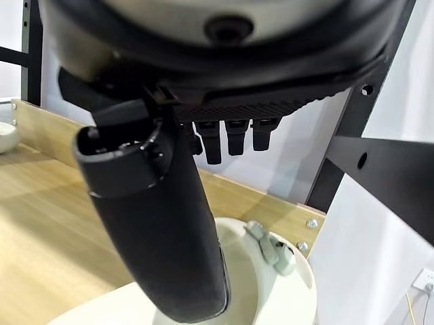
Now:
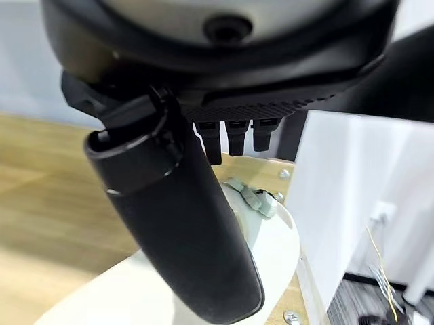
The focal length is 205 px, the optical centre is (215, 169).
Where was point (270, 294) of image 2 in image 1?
out of view
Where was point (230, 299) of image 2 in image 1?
on the gripper
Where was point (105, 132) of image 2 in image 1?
on the gripper
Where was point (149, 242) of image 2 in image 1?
on the gripper
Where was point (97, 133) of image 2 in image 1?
on the gripper
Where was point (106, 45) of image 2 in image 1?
on the gripper
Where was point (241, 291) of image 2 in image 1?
on the gripper
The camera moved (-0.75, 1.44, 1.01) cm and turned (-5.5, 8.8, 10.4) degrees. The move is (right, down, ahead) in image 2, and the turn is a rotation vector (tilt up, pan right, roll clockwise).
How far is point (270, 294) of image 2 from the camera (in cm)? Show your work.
Same point in image 1: out of view, so can't triangulate
Depth by eye ≈ 14.3 cm
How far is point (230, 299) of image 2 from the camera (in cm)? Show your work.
Same point in image 1: it moves with the camera, so can't triangulate
Depth by eye ≈ 8.7 cm
